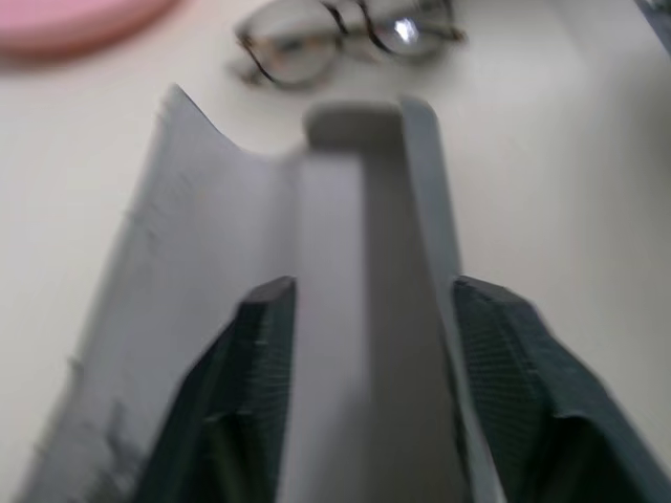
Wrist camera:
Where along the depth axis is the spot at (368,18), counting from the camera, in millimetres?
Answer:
251 millimetres.
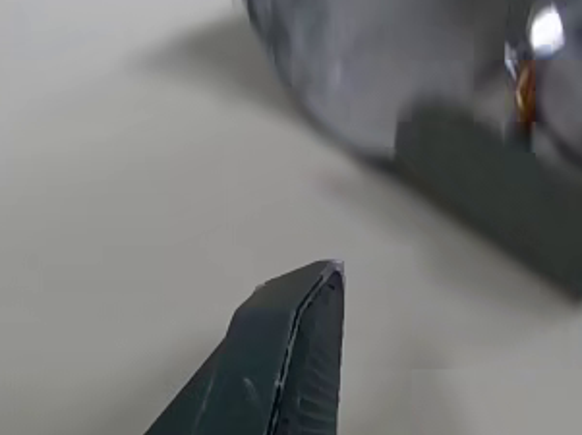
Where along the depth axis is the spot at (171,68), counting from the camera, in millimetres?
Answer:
204 millimetres.
